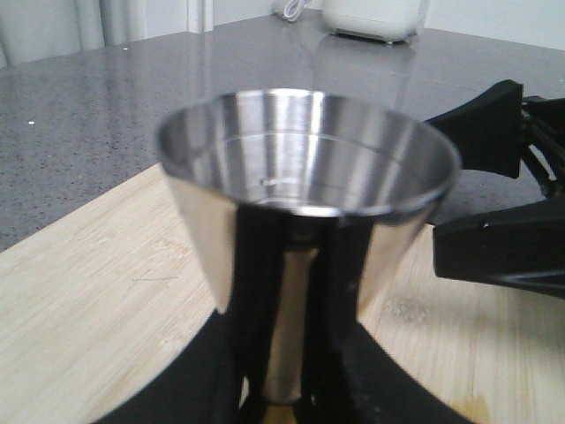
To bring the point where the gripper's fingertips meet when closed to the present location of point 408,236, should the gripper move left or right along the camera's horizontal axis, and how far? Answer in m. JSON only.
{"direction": "right", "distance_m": 0.021}

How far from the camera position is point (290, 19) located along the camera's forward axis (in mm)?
1030

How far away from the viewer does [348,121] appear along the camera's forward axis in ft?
0.369

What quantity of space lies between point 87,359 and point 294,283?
0.442ft

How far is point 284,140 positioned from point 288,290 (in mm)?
58

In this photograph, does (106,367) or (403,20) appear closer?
(106,367)

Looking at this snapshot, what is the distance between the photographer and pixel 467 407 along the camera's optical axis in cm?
16.4

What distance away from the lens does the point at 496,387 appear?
0.173 meters

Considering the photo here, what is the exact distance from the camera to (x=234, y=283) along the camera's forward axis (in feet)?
0.227

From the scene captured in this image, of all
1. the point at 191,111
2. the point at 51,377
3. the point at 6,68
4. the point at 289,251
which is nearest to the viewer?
the point at 289,251

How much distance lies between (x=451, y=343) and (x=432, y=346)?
10mm

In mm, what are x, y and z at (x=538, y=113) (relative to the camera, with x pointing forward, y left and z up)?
(241, -140, 44)

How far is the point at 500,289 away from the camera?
225 mm

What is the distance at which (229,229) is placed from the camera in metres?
0.063

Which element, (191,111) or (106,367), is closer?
(191,111)

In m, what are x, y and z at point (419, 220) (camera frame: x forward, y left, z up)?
(0.070, -0.022, -0.004)

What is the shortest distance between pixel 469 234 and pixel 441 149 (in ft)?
0.247

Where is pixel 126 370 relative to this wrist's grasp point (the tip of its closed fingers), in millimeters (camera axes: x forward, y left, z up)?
(46, 57, -32)

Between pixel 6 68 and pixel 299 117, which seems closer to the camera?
pixel 299 117

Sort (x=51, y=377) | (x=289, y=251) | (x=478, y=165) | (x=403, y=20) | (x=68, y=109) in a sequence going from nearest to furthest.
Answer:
(x=289, y=251), (x=51, y=377), (x=478, y=165), (x=68, y=109), (x=403, y=20)

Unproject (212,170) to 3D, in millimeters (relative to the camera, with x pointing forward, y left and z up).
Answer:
(106, 17, 6)

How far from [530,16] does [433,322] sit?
1.143m

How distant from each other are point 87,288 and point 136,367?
5.1 cm

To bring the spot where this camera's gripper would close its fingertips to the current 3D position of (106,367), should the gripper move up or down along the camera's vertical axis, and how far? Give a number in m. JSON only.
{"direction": "down", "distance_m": 0.031}

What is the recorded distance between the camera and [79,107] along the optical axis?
0.434m

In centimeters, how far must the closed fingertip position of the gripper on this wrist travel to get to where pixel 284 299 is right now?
5.3

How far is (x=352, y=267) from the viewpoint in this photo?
6.4 cm
